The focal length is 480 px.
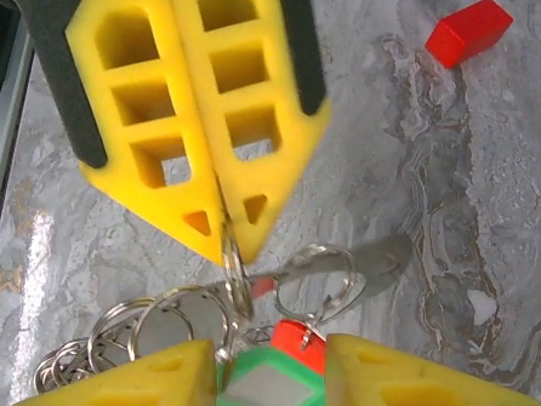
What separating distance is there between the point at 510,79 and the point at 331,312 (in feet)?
0.827

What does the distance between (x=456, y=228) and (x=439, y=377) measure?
0.866ft

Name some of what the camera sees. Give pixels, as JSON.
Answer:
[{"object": "green key", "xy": [265, 394]}]

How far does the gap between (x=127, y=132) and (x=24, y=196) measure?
0.764 feet

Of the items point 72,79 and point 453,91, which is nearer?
point 72,79

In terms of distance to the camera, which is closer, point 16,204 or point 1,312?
point 1,312

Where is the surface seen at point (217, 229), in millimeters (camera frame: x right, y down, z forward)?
(-11, 5, 97)

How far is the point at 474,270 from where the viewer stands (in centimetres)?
30.7

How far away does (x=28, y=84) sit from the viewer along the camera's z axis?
32.7 centimetres

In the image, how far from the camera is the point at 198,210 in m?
0.096

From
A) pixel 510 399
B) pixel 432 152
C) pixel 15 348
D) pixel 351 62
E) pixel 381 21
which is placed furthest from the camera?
pixel 381 21

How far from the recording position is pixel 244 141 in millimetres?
103

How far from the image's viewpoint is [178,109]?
0.291 ft

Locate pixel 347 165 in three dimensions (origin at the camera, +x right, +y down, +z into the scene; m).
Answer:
(0.053, -0.026, 0.328)

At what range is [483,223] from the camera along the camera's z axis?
32.3 cm

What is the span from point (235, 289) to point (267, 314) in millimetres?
179

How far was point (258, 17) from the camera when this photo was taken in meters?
0.086

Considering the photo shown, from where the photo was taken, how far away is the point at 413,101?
0.360 metres
